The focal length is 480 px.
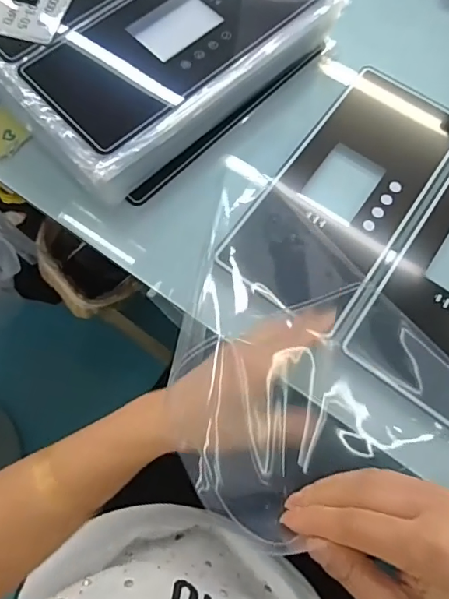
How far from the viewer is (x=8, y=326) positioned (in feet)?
3.102

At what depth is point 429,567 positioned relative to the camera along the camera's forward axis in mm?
250

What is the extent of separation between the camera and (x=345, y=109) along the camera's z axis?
52.0 cm

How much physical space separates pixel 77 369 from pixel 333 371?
2.541 ft

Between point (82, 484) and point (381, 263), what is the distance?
307 mm

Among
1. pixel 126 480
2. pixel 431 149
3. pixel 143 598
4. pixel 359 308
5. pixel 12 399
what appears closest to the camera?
pixel 143 598

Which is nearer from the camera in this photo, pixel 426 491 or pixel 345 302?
pixel 426 491

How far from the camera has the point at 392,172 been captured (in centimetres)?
47.6

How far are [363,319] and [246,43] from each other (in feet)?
0.911

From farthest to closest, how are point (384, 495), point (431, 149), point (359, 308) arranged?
point (431, 149), point (359, 308), point (384, 495)

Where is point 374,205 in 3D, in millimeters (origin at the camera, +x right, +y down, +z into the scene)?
(146, -92, 468)

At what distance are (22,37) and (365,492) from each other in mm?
462

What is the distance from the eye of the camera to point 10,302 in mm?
939

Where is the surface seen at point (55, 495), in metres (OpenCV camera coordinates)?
(-0.118, 0.135, 0.349)

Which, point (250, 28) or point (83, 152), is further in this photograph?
point (250, 28)

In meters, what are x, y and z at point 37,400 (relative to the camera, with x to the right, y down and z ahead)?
(-0.389, 0.207, 1.021)

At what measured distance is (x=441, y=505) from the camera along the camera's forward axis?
269mm

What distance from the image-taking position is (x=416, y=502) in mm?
273

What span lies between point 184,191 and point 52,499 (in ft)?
1.178

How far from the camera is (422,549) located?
252mm

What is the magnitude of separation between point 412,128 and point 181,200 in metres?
0.267

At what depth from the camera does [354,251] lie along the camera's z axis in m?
0.451

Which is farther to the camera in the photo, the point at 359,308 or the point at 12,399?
the point at 12,399
